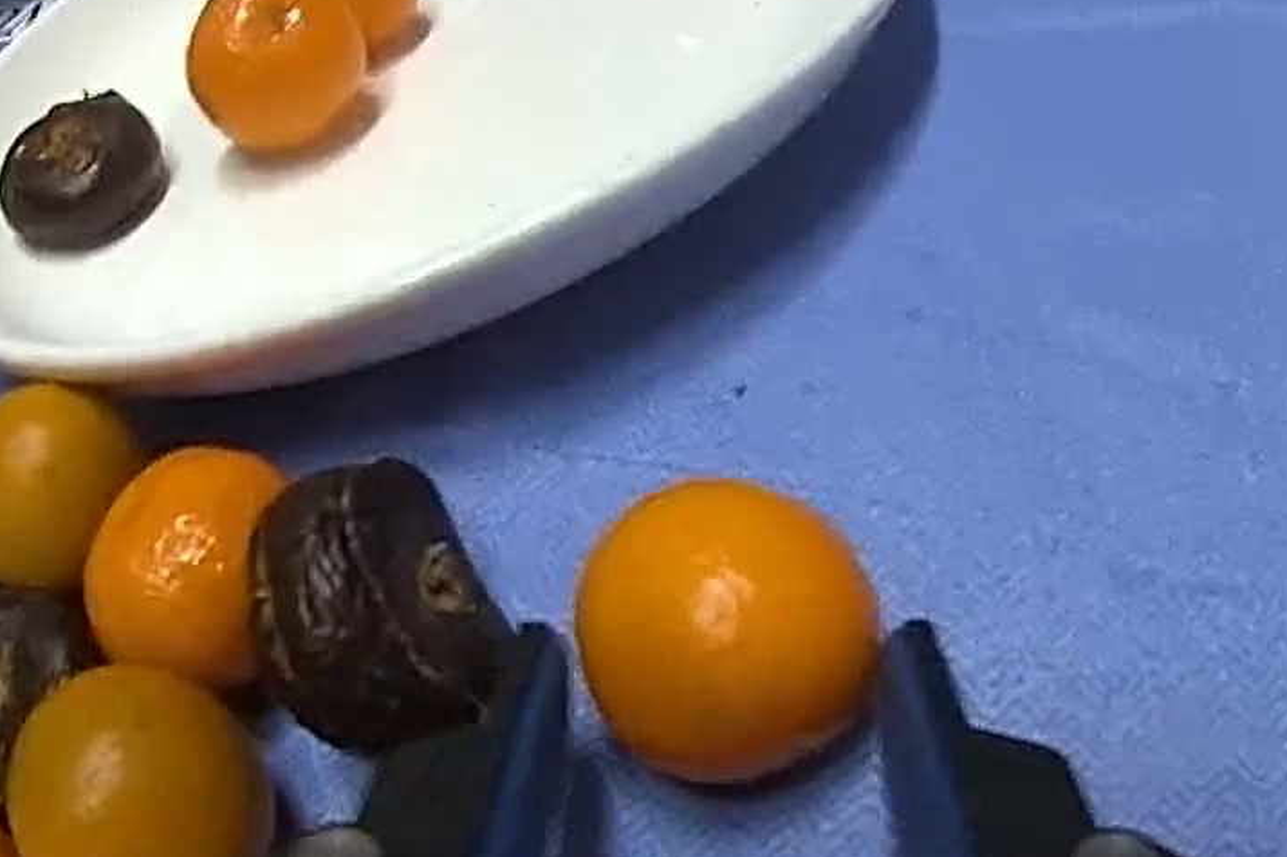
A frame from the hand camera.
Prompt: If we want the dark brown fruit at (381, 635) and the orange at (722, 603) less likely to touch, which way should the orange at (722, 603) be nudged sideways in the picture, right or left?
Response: Right

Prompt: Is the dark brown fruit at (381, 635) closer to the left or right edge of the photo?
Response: Left

